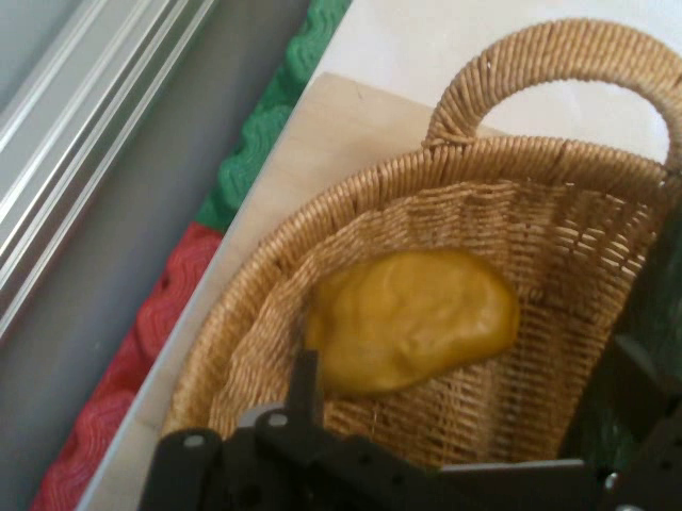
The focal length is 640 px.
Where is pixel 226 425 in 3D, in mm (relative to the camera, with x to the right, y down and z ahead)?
(-46, 69, 260)

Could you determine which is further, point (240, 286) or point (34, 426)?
point (34, 426)

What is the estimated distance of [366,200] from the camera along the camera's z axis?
0.265 metres

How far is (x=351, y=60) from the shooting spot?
39.2 centimetres

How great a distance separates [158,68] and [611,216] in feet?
1.173

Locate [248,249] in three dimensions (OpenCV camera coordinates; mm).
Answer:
(-48, -3, 335)

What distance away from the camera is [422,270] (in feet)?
0.854

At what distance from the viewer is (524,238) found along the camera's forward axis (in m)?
0.307

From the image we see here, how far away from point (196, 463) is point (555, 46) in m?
0.187

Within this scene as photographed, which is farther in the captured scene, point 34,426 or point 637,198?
point 34,426

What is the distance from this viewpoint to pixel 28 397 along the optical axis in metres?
0.538

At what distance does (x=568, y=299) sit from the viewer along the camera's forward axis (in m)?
0.306

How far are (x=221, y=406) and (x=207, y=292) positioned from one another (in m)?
0.088

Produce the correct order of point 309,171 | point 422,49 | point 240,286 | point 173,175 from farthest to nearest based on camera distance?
point 173,175, point 422,49, point 309,171, point 240,286

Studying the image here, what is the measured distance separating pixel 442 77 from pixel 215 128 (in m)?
0.339

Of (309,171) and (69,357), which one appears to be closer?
(309,171)

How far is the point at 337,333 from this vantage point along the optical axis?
25.6 cm

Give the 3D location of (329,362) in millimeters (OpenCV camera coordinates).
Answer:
(-5, 43, 256)

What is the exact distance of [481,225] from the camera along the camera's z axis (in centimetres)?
30.3

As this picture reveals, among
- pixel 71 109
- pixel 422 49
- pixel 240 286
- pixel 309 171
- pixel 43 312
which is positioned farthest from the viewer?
pixel 43 312

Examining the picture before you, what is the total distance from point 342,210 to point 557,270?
0.114 metres

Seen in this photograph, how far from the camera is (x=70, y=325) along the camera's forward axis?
558 millimetres

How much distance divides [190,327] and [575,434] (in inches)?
7.37
